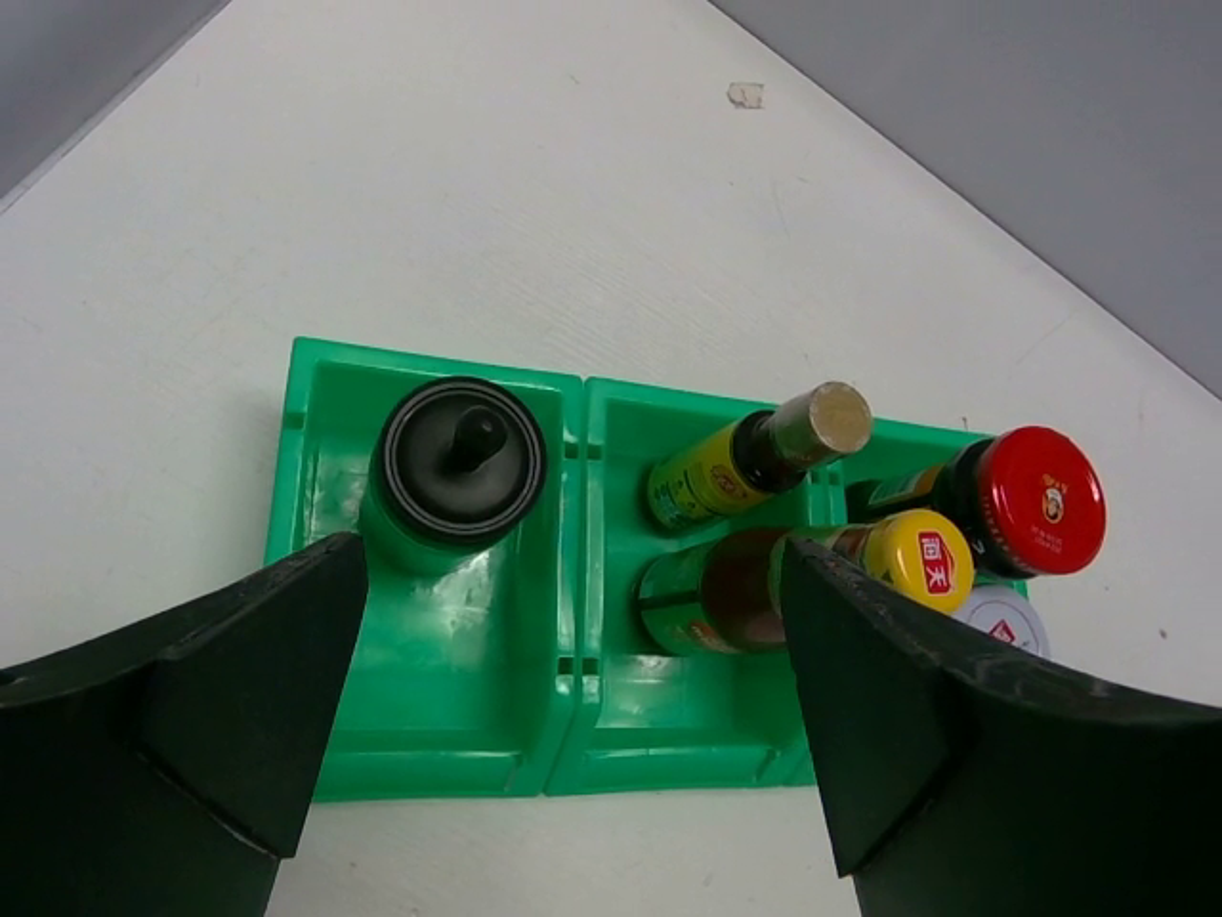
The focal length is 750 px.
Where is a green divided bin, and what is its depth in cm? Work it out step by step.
Position in the image: (506, 677)
Endpoints: (581, 791), (636, 384)
Span in pixels = sqrt((636 - 581)^2 + (791 - 384)^2) = 411 px
Actual span: about 18.0 cm
Depth = focal length * actual span / span in pixels = 750 * 18.0 / 411 = 32.8 cm
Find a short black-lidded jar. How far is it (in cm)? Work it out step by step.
Position in the image: (461, 453)
Endpoints: (390, 416), (507, 533)
Span in pixels = sqrt((507 - 390)^2 + (533 - 416)^2) = 165 px
Actual span: about 5.9 cm
Depth = focal length * actual span / span in pixels = 750 * 5.9 / 165 = 26.8 cm
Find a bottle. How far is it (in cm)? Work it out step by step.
Position in the image: (760, 457)
Endpoints: (739, 420), (776, 493)
Span in pixels = sqrt((776 - 739)^2 + (493 - 420)^2) = 82 px
Actual span: about 3.4 cm
Depth = focal length * actual span / span in pixels = 750 * 3.4 / 82 = 31.1 cm
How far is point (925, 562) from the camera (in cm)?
22.4
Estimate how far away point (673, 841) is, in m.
0.37
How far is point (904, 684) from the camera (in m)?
0.09
